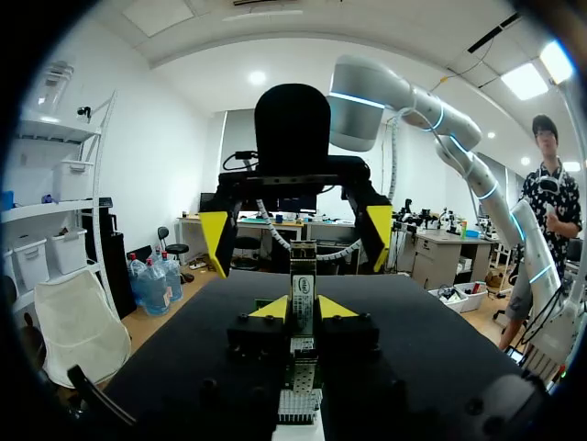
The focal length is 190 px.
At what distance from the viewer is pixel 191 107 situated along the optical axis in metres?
2.261

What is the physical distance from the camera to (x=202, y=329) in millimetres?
303

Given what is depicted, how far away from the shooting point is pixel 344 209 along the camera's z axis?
2.937 meters

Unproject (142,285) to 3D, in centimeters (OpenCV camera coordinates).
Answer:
(-139.1, 52.7, 118.7)

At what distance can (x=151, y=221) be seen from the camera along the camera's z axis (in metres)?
1.870

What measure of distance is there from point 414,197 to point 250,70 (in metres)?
2.999

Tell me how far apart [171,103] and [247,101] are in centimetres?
121.8

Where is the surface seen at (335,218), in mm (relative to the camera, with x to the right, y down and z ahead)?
(500, -98, 2918)

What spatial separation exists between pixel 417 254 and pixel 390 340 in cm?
187.8

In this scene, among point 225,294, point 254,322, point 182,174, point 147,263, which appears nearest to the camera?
point 254,322

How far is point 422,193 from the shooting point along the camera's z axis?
2.743m

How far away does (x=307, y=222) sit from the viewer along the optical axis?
247.5 cm

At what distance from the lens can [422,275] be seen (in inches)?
67.22

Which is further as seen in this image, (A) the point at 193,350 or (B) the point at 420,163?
(B) the point at 420,163

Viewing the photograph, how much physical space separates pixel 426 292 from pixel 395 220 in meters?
2.032

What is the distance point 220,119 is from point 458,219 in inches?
170.37

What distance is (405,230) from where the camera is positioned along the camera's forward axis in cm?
207.3

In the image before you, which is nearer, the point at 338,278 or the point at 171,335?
the point at 171,335

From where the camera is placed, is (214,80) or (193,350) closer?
(193,350)

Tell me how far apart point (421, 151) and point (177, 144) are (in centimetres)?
387.7

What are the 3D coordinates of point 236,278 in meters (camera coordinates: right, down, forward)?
(-0.212, 0.173, 0.575)

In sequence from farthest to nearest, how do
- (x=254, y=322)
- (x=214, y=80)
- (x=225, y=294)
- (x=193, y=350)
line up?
(x=214, y=80) > (x=225, y=294) > (x=193, y=350) > (x=254, y=322)

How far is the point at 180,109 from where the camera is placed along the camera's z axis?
2027 mm
